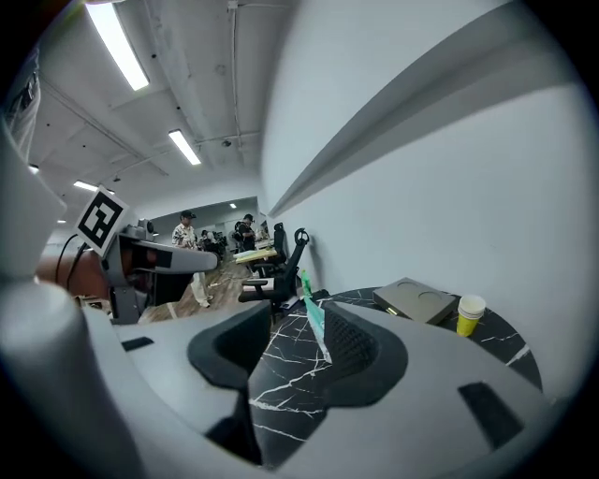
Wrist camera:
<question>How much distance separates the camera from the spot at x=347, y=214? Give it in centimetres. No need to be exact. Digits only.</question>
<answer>90</answer>
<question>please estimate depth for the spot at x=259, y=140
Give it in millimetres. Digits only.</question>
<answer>2718</answer>
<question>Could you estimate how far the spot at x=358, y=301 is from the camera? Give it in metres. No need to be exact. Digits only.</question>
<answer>0.52</answer>
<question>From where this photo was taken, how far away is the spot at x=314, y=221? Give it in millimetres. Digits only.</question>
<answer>1415</answer>
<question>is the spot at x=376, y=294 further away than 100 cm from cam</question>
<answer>No</answer>
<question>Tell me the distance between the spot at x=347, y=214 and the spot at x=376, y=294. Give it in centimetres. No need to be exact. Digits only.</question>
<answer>56</answer>
